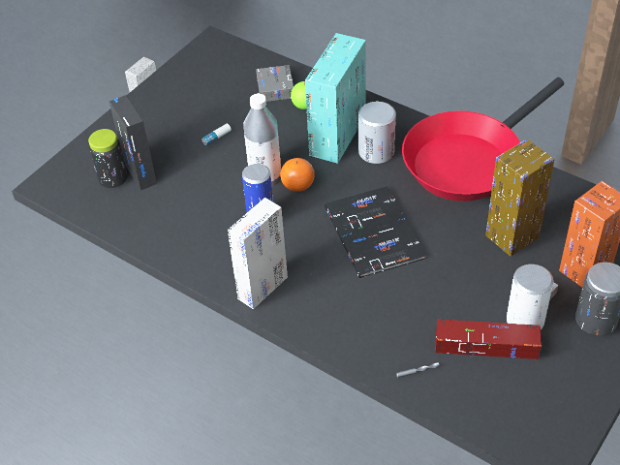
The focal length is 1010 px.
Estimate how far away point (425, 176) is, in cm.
202.8
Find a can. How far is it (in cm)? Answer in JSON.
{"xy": [377, 132], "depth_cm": 199.3}
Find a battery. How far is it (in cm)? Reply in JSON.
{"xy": [216, 134], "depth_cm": 211.8}
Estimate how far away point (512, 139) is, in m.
2.041
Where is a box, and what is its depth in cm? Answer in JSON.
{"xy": [133, 141], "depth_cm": 194.3}
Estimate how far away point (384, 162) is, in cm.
205.9
